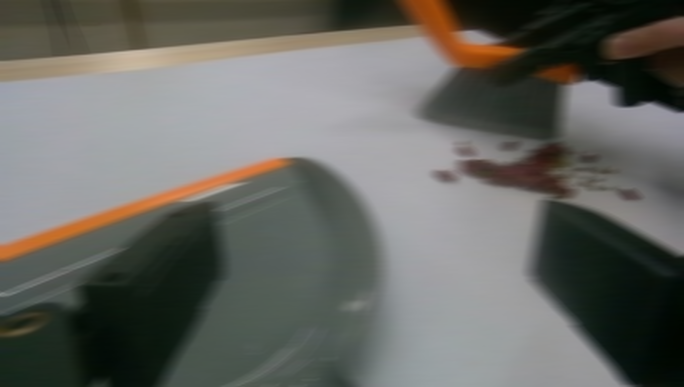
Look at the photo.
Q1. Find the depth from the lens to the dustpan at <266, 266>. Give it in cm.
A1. 19.1

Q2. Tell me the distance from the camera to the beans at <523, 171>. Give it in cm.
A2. 30.1

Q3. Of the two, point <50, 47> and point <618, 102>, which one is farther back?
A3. point <50, 47>

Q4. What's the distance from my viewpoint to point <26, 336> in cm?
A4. 5.0

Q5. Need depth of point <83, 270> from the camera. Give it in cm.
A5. 16.8

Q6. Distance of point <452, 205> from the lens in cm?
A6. 25.6

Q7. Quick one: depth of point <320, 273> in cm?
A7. 19.4

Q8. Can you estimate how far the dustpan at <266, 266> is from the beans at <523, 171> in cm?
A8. 23.3

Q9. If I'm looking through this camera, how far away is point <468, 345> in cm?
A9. 17.6

